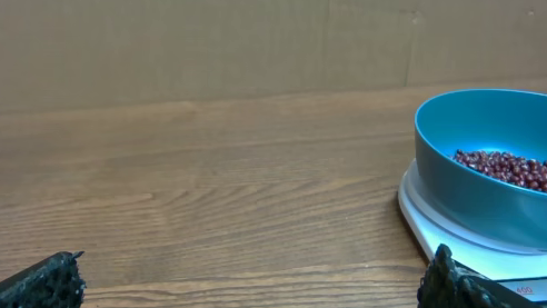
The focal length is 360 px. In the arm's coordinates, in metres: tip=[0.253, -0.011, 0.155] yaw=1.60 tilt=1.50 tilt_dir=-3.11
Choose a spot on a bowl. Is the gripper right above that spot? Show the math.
Bowl: at (513, 195)
Where the gripper would land: below the picture
Gap right in the picture ≈ 0.158 m
Gap up in the picture ≈ 0.113 m
Picture right, in the arm's axes = (cos(yaw), sin(yaw)) = (cos(1.60), sin(1.60)) = (-0.029, 1.000)
Picture up, in the arm's axes = (-sin(yaw), cos(yaw)) = (-1.000, -0.029)
Move = gap right × picture right + gap up × picture up = 0.158 × (-0.029, 1.000) + 0.113 × (-1.000, -0.029) = (-0.118, 0.155) m
Goal = tip + move = (0.253, -0.011) + (-0.118, 0.155) = (0.135, 0.144) m
Distance to move = √((-0.118)² + 0.155²) = 0.195 m
Lined up (within 0.02 m)? 0.195 ≥ 0.02, so no
